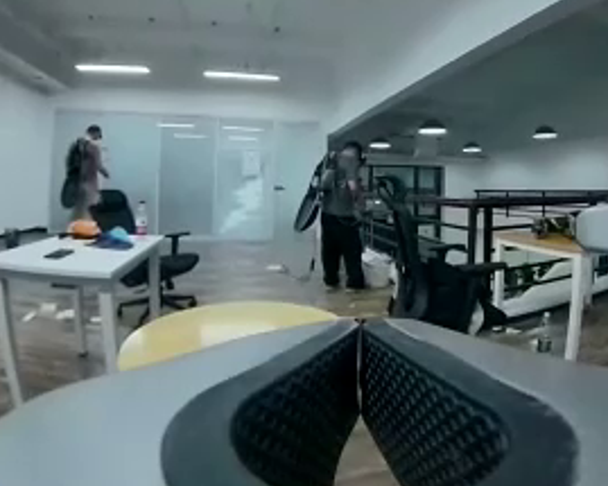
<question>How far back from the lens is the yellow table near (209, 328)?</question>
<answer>99 centimeters</answer>
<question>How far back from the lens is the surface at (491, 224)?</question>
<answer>246 centimeters</answer>
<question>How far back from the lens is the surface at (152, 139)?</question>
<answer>591 centimeters</answer>
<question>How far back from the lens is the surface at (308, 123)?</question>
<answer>627 centimeters</answer>
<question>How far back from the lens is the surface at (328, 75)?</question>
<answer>609 centimeters</answer>
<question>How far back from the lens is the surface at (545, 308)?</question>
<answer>257 centimeters</answer>
